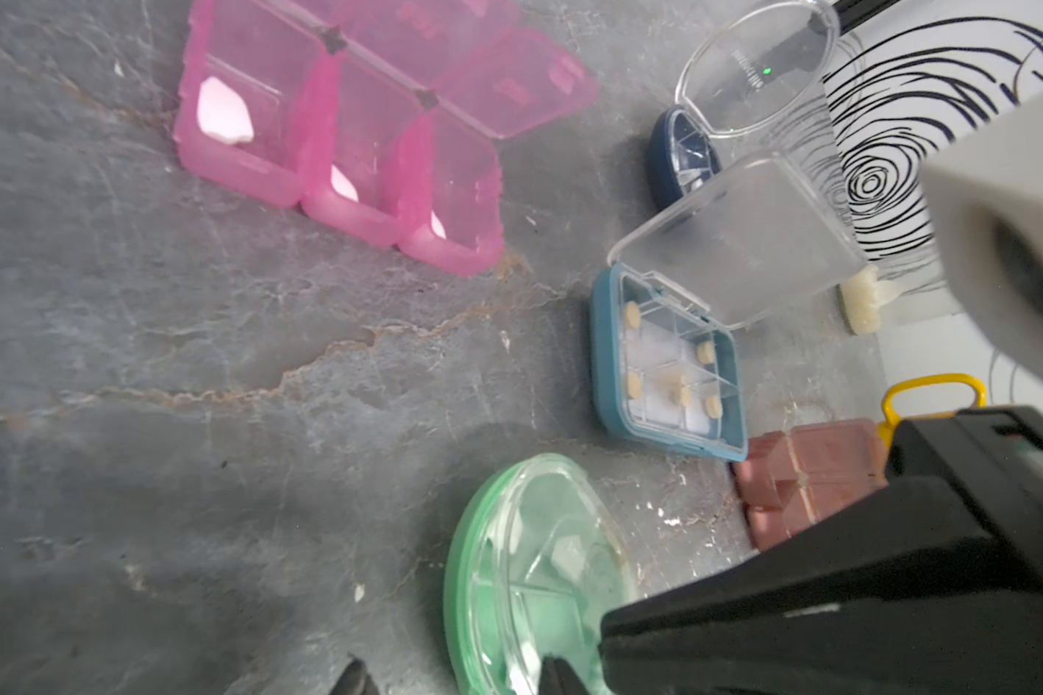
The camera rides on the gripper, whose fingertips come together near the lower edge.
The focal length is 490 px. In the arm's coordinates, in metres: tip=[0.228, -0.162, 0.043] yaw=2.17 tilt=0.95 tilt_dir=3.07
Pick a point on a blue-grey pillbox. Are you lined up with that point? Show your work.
Blue-grey pillbox: at (670, 375)
Where the gripper would land if lowered straight down: (356, 639)
Gap right in the picture: about 0.158 m
Gap up in the picture: about 0.088 m
Picture right, in the arm's axes = (cos(yaw), sin(yaw)) = (cos(2.17), sin(2.17)) = (-0.564, 0.826)
Picture up, in the arm's axes = (-sin(yaw), cos(yaw)) = (-0.826, -0.564)
Move = gap right * picture right + gap up * picture up = 0.158 * (-0.564, 0.826) + 0.088 * (-0.826, -0.564) = (-0.162, 0.081) m
New position = tip + move = (0.228, -0.162) + (-0.162, 0.081) = (0.066, -0.081) m
Length of the move = sqrt((-0.162)^2 + 0.081^2) = 0.181 m
Lined up (within 0.02 m)? 0.181 >= 0.02, so no
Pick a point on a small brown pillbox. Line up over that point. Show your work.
Small brown pillbox: at (807, 475)
Where the gripper would land if lowered straight down: (356, 639)
Gap right in the picture: about 0.266 m
Gap up in the picture: about 0.047 m
Picture right, in the arm's axes = (cos(yaw), sin(yaw)) = (cos(2.17), sin(2.17)) = (-0.564, 0.826)
Picture up, in the arm's axes = (-sin(yaw), cos(yaw)) = (-0.826, -0.564)
Move = gap right * picture right + gap up * picture up = 0.266 * (-0.564, 0.826) + 0.047 * (-0.826, -0.564) = (-0.189, 0.193) m
New position = tip + move = (0.228, -0.162) + (-0.189, 0.193) = (0.039, 0.031) m
Length of the move = sqrt((-0.189)^2 + 0.193^2) = 0.270 m
Lined up before the move (within 0.02 m)? 0.270 >= 0.02, so no
